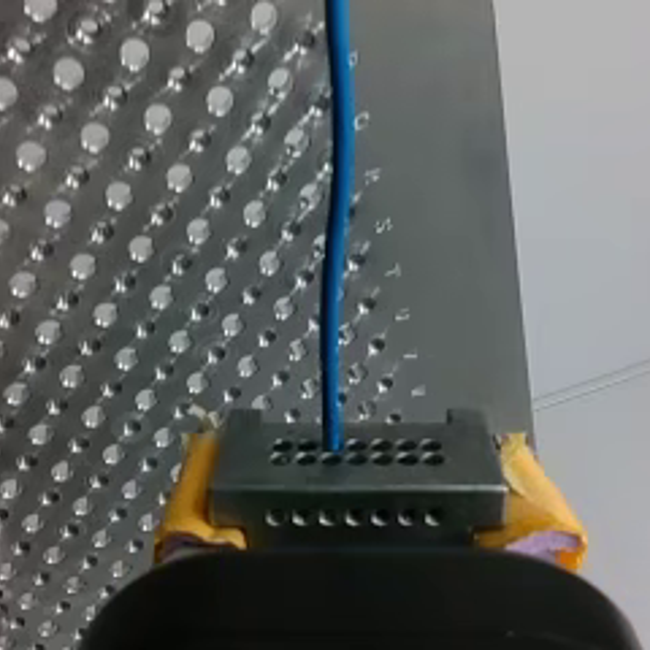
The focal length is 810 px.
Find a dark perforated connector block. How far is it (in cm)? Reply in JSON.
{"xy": [407, 491], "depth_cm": 11.1}
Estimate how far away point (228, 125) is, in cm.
26.0
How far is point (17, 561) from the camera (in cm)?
33.4
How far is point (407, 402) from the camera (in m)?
0.341
